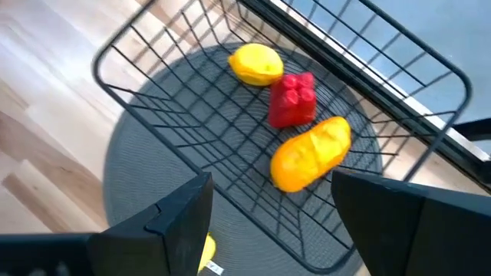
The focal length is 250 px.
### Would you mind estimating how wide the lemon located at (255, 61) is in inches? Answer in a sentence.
Edge to edge, the lemon located at (255, 61) spans 2.1 inches.

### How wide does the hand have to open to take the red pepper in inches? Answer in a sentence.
Width-wise, the red pepper comes in at 2.2 inches.

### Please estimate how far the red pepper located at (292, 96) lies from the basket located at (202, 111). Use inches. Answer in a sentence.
Going straight from the red pepper located at (292, 96) to the basket located at (202, 111) covers 5.2 inches.

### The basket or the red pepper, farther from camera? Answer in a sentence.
When the basket and the red pepper are compared by camera distance, the farther is the basket.

